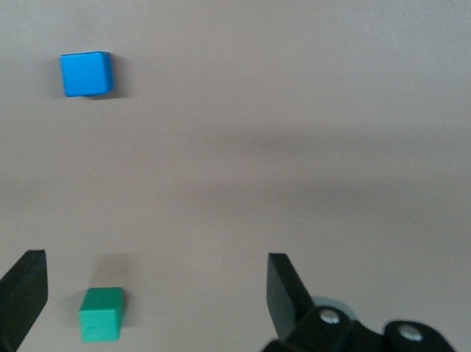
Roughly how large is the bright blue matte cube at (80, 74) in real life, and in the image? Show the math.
Real size ≈ 5.6 cm
Edges: (62, 76), (111, 71)
Size in the image = √((111 − 62)² + (76 − 71)²) = 49 px
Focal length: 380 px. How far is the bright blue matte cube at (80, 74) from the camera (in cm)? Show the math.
Depth = focal length × real size / size in the image = 380 × 5.6 / 49 = 43.4 cm
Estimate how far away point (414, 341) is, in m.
0.09
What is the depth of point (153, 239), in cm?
52.6
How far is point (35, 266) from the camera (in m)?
0.14
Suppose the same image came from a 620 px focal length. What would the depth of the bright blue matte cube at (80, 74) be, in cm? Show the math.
Depth = focal length × real size / size in the image = 620 × 5.6 / 49 = 70.9 cm
